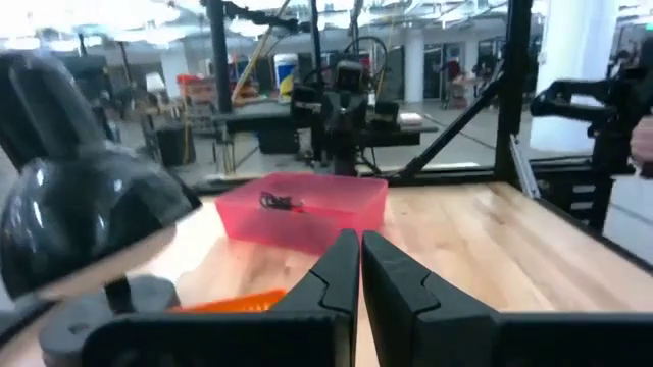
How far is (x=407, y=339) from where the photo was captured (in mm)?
62

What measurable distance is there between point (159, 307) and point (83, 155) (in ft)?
0.556

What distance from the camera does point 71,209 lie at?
0.221 metres

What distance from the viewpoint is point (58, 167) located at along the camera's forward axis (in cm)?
22.7

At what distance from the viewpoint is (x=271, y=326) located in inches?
1.37

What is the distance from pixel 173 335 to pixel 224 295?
34.7cm

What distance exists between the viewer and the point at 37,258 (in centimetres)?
20.7

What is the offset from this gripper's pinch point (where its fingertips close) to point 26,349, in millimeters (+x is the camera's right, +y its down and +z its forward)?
(-294, 133, 198)

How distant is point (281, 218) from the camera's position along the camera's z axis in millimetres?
438

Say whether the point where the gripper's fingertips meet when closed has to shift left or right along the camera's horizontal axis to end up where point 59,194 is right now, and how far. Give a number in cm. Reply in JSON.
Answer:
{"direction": "left", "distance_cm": 19.2}

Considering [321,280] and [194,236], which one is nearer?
[321,280]

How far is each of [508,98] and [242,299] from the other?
659mm

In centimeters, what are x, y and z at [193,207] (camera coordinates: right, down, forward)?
(-11.1, 1.7, 26.9)

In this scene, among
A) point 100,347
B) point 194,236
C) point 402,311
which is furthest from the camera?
point 194,236

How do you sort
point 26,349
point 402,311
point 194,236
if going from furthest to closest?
point 194,236
point 26,349
point 402,311

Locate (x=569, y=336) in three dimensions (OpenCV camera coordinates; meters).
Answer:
(0.026, 0.016, 0.035)

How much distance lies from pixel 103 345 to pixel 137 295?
1.201 ft

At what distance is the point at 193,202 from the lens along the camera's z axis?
271 mm

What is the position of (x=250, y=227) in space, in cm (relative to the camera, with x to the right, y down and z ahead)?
(-10.8, 5.6, 45.5)

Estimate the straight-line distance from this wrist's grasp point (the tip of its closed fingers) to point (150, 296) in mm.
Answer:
317

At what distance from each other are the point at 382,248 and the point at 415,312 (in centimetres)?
3.2

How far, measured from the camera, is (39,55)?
223 mm

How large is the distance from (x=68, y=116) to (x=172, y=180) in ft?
0.266

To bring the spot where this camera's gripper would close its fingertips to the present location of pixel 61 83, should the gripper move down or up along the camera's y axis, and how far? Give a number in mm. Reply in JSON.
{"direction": "up", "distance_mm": 92}

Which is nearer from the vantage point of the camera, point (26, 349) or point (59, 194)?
point (59, 194)

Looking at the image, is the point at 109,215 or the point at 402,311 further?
the point at 109,215

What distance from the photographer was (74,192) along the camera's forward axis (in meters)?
0.226
